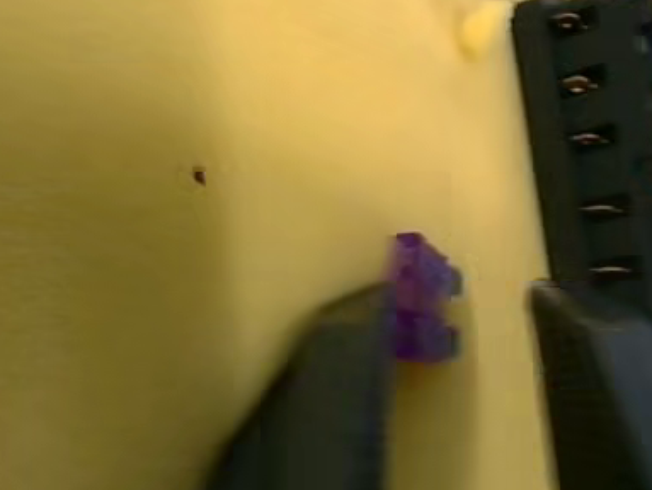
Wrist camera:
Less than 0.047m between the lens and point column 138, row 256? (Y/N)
N
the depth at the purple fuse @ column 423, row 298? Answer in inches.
approx. 3.7in
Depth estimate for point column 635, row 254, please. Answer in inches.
approx. 6.3in
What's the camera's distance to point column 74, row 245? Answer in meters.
approx. 0.064m
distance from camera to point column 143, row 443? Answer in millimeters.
approx. 64mm
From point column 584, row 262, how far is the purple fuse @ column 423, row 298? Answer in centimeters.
approx. 9.0cm
